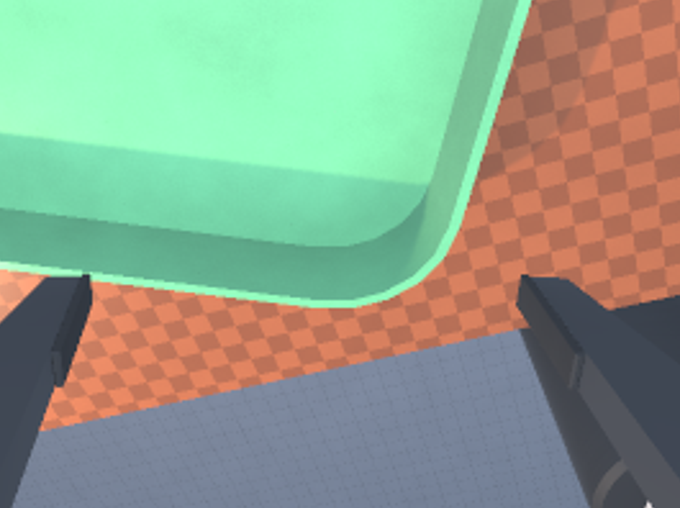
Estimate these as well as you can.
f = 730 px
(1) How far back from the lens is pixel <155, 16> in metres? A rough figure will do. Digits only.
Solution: 0.23
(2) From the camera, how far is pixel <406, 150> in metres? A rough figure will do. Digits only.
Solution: 0.26
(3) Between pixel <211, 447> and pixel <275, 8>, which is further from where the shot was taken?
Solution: pixel <211, 447>
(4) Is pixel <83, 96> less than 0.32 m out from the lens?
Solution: yes
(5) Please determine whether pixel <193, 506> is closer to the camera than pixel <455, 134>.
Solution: no
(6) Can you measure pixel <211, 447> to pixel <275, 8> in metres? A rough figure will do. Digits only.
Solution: 1.34
